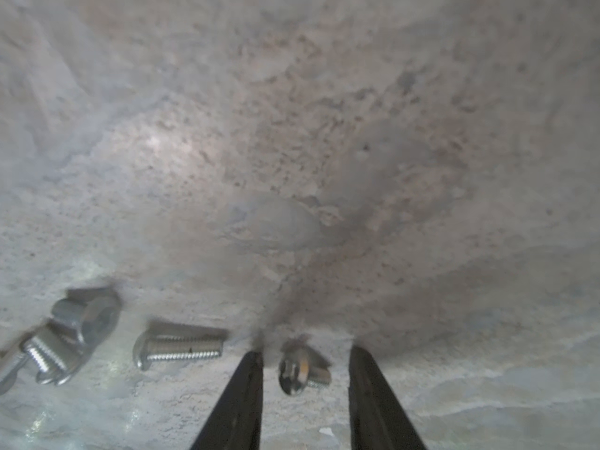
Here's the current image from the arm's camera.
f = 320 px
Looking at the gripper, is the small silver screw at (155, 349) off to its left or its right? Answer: Confirmed: left.
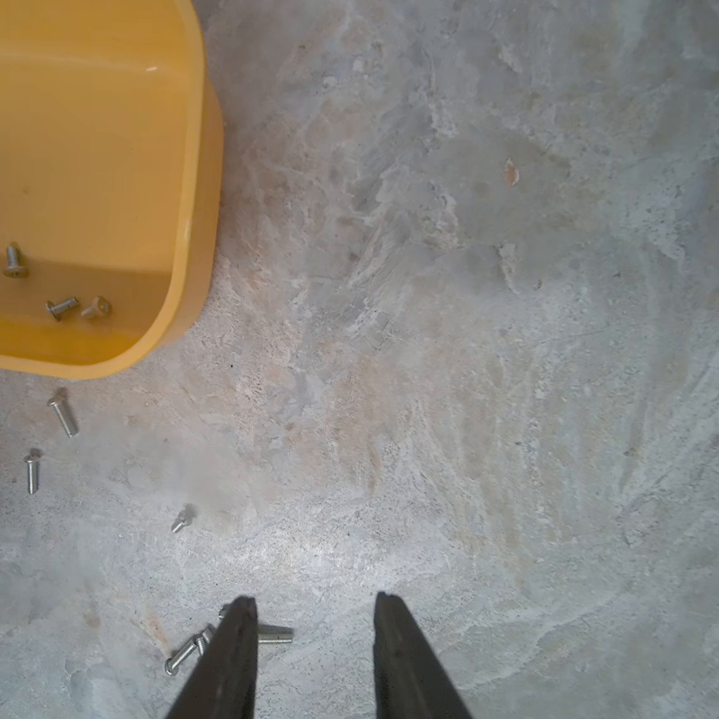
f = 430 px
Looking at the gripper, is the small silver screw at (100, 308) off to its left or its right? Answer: Confirmed: left.
